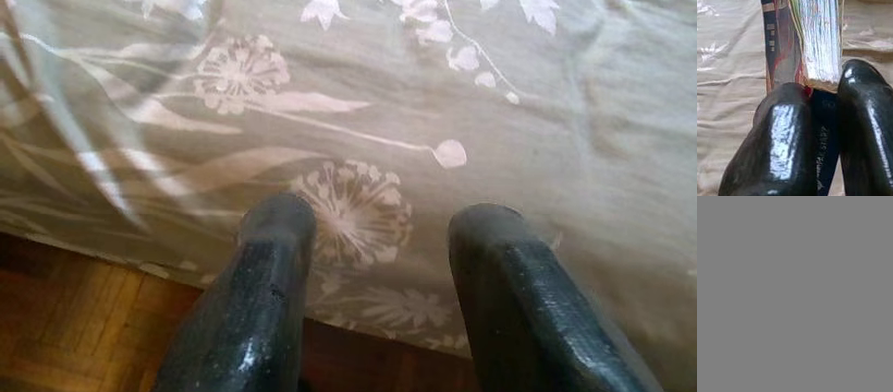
- Tell me the distance between the surface at [743, 23] and the book located at [802, 33]. I need it in cm.
- 65.5 centimeters
- Distance from camera: which is greater, the book located at [802, 33] or the surface at [715, 95]?
- the surface at [715, 95]
- What's the depth to the surface at [739, 36]? I need it in cm.
- 70.4 centimeters
- Depth of the surface at [874, 59] from the viewer? I need it in cm.
- 62.9 centimeters
- What distance is there between the surface at [715, 95] and the surface at [874, 59]? I need it in cm.
- 29.8 centimeters
- What distance separates the surface at [739, 36] from the surface at [711, 31]? I need it in cm.
- 6.5 centimeters
- Compute the depth of the surface at [743, 23] in camera coordinates. I need it in cm.
- 73.4 centimeters
